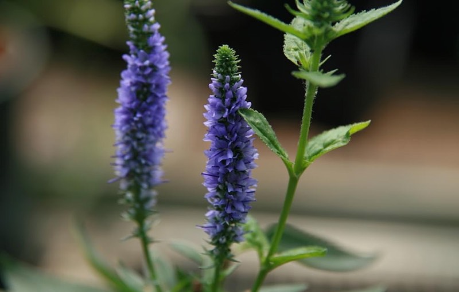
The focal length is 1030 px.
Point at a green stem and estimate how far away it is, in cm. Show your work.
Location: (306, 115)
Opposite edges: (297, 175), (319, 49)
Apparent span = √((319 − 297)² + (175 − 49)²) = 128 px
Real span ≈ 4.1 cm
Depth = focal length × real span / apparent span = 1030 × 4.1 / 128 = 33.0 cm
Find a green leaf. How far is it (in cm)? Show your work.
Location: (331, 256)
Opposite edges: (266, 232), (366, 266)
Apparent span = √((366 − 266)² + (266 − 232)²) = 106 px
Real span ≈ 4.4 cm
Depth = focal length × real span / apparent span = 1030 × 4.4 / 106 = 42.8 cm
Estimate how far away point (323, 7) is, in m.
0.32
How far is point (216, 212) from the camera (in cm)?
35.9
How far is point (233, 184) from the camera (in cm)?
34.3
